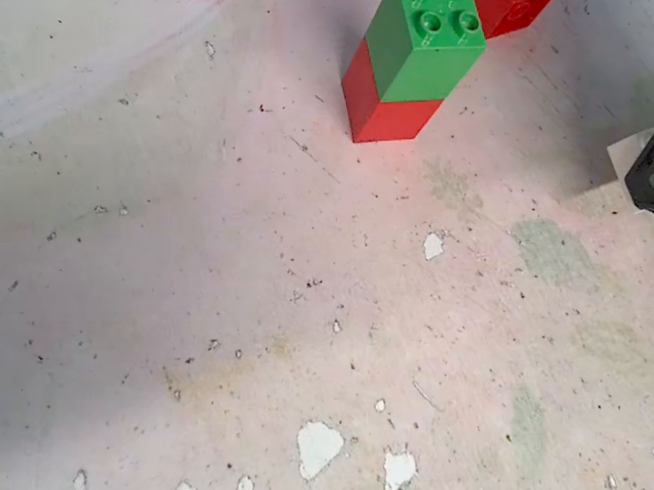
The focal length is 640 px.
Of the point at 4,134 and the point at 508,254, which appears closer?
the point at 4,134

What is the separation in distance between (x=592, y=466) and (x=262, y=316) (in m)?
0.160

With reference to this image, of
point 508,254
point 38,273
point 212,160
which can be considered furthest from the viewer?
point 508,254

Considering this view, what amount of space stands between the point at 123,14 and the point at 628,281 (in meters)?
0.274

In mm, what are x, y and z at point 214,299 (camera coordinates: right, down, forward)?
(-47, 21, 269)

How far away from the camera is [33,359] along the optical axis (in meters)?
0.247

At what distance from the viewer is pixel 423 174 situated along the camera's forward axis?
0.307 meters

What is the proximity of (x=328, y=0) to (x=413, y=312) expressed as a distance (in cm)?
15.4

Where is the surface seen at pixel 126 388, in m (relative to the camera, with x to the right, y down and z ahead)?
(-0.077, 0.051, 0.252)

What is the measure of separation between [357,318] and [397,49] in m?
0.108

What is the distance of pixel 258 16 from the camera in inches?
12.13

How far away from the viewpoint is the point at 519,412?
287mm

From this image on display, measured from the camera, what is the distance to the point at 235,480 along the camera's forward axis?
25.3cm

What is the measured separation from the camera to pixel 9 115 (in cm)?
26.7

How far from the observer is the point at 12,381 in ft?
0.799

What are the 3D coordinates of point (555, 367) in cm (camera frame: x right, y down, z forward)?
(10.6, 5.2, 29.7)

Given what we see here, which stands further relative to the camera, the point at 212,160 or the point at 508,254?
the point at 508,254

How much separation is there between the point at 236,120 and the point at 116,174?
0.057 metres

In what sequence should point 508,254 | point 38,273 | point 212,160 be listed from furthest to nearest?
1. point 508,254
2. point 212,160
3. point 38,273

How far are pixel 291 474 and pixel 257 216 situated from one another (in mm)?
100

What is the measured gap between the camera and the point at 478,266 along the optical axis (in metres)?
0.301

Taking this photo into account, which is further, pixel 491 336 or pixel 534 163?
pixel 534 163

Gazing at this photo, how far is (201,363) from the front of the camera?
26.1 centimetres
